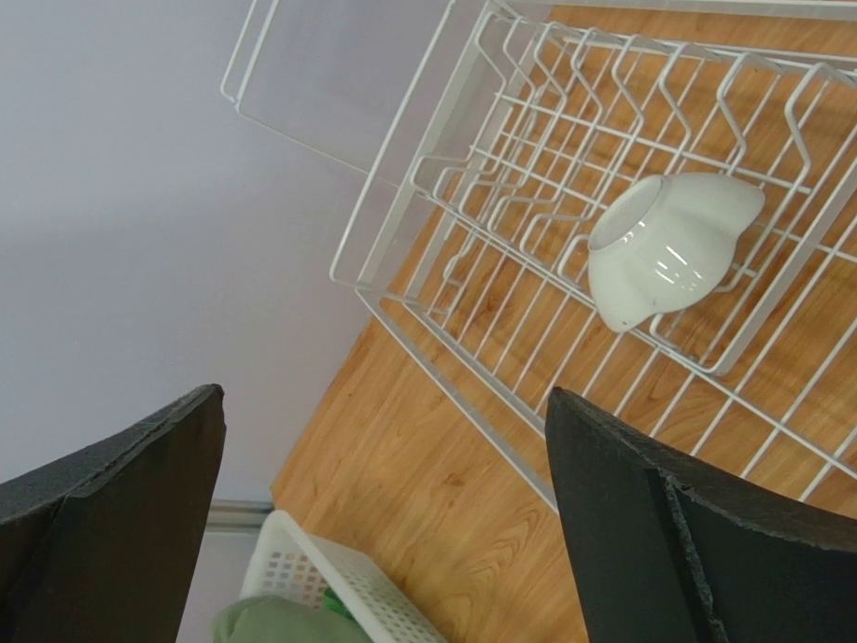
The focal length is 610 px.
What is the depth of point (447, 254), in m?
0.614
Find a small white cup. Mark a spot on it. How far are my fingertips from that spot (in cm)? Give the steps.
Where the fingertips would meet: at (384, 405), depth ≈ 14.9 cm
Small white cup: at (673, 244), depth ≈ 29.6 cm
Ahead = object depth - fingertip depth = 29.6 - 14.9 = 14.7 cm
Right of the fingertips ≈ 14.1 cm
Down from the fingertips ≈ -5.9 cm
Straight-line distance = √(ahead² + right² + down²) = √(14.7² + 14.1² + (-5.9)²) = 21.2 cm
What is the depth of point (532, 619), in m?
0.447
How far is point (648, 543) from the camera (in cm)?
9.2
